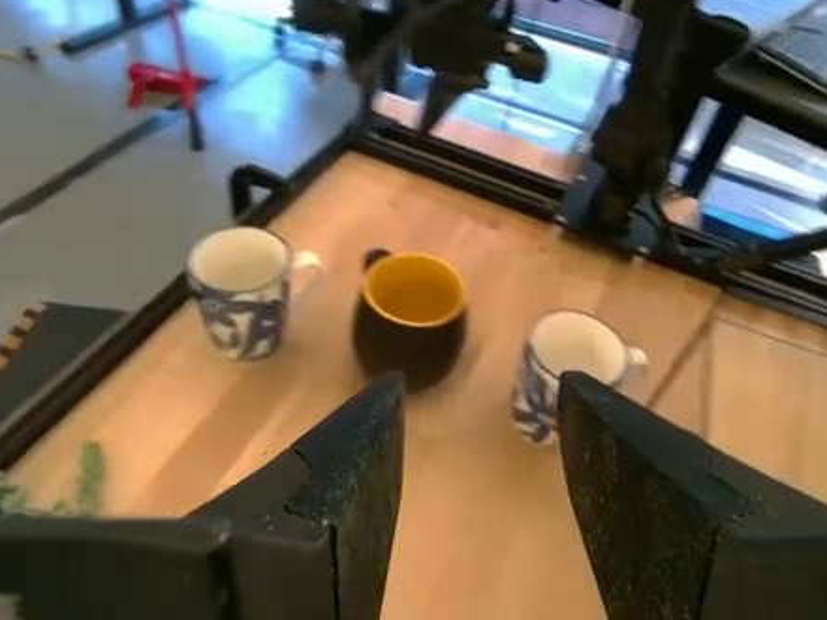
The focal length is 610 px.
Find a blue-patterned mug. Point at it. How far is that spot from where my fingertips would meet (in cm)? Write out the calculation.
Where the fingertips would meet: at (479, 394), depth ≈ 11.0 cm
Blue-patterned mug: at (243, 262), depth ≈ 53.6 cm
Ahead = object depth - fingertip depth = 53.6 - 11.0 = 42.6 cm
Right of the fingertips ≈ -16.8 cm
Down from the fingertips ≈ -4.2 cm
Straight-line distance = √(ahead² + right² + down²) = √(42.6² + (-16.8)² + (-4.2)²) = 46.0 cm
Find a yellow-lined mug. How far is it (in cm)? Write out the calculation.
Pixel: (390, 341)
Edge pixels: (354, 317), (464, 327)
Apparent span = √((464 - 354)² + (327 - 317)²) = 110 px
True span ≈ 9.5 cm
Distance from the camera = focal length · true span / apparent span = 610 · 9.5 / 110 = 52.7 cm
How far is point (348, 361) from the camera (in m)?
0.599
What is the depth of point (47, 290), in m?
1.714
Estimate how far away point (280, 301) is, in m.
0.534
